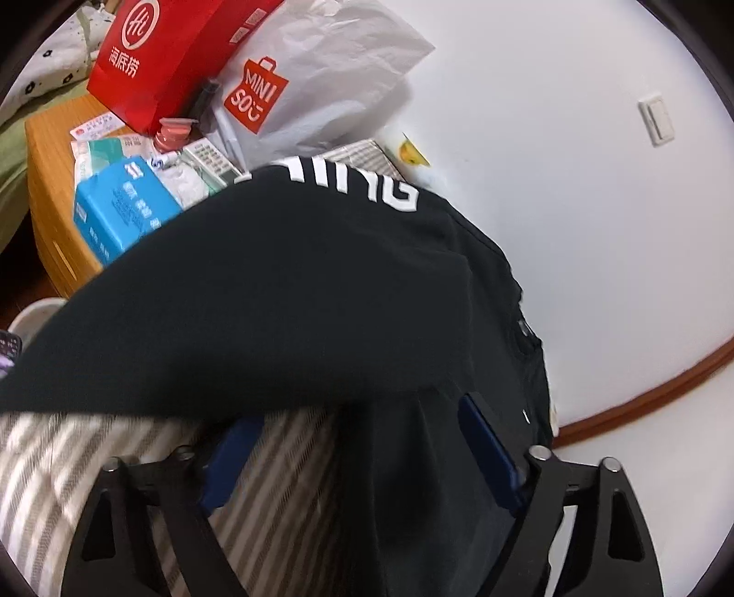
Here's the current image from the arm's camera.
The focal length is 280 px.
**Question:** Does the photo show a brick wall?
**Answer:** no

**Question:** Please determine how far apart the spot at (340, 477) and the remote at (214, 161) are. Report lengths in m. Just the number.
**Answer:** 0.383

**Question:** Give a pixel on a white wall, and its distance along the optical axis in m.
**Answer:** (574, 230), 0.379 m

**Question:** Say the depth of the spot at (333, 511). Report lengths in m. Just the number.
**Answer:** 0.113

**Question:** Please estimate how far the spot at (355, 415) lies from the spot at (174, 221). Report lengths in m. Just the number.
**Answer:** 0.136

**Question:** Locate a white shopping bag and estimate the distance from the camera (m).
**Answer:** (321, 78), 0.244 m

